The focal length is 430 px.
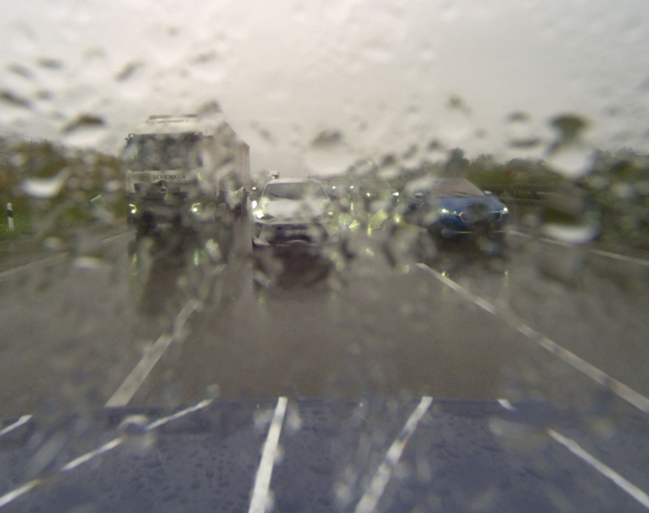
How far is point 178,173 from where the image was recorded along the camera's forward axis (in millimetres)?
12139

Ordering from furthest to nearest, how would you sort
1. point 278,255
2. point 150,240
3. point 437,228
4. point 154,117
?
1. point 154,117
2. point 150,240
3. point 437,228
4. point 278,255

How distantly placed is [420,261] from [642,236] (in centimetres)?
449

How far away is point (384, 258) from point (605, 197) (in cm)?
551

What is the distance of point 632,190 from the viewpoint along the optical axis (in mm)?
9554

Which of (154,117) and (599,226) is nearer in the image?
(599,226)

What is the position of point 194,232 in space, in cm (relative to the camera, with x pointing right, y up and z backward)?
(-425, 78, -1349)

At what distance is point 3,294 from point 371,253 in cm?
684

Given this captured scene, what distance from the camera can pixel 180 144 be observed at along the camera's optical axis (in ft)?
40.1

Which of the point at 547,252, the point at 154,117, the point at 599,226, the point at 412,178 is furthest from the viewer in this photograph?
the point at 412,178

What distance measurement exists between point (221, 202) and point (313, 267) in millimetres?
9498

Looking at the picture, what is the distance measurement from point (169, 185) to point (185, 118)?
3.77 m

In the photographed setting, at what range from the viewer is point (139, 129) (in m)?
12.2

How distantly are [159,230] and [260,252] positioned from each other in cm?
535

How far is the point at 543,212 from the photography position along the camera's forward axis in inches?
490

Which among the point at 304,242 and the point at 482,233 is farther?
the point at 482,233

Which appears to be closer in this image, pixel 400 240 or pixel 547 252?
pixel 547 252

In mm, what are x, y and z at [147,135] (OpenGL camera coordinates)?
(-5425, 3642, -12141)

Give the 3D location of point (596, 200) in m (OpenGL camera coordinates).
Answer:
(6.18, 1.36, -10.41)

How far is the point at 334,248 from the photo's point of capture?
9.47 meters

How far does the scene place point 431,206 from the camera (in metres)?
10.8

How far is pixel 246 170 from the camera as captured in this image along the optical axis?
24523 mm

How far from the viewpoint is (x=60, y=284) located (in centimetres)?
715
